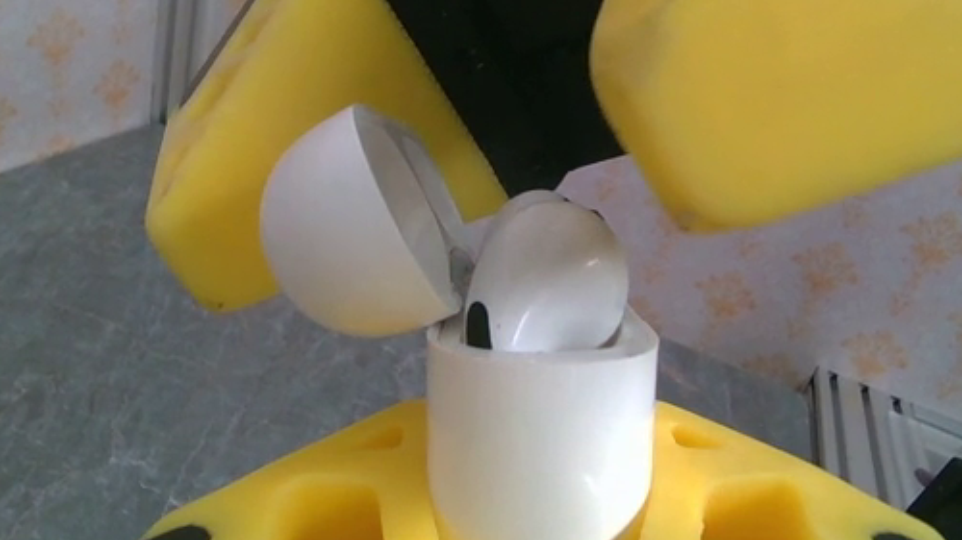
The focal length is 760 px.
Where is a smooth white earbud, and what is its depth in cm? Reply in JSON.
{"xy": [547, 283], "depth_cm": 6.8}
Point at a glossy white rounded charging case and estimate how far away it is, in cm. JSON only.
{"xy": [537, 475], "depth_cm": 6.0}
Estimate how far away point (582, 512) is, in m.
0.06
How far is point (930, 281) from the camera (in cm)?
65.9
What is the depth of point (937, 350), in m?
0.68
